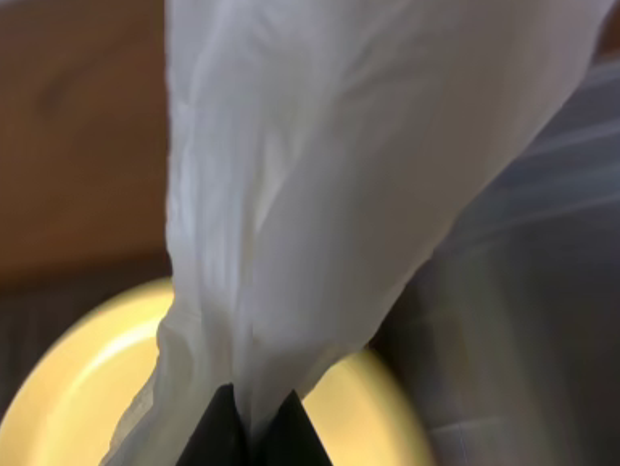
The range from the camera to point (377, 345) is 0.24 m.
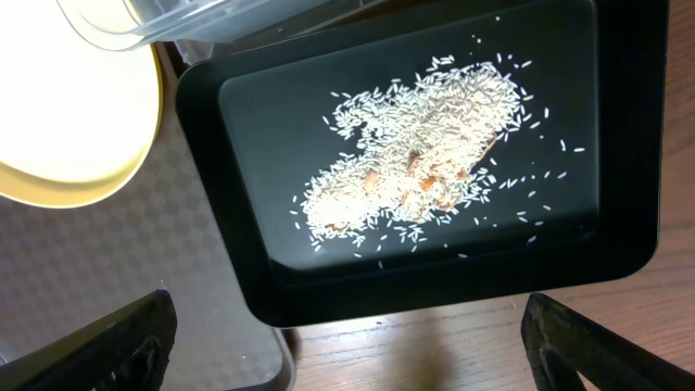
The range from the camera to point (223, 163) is 0.25 m.
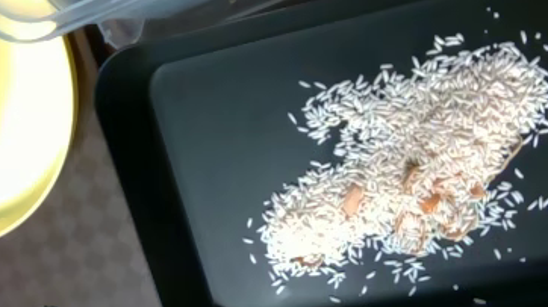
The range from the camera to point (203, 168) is 0.27 m.
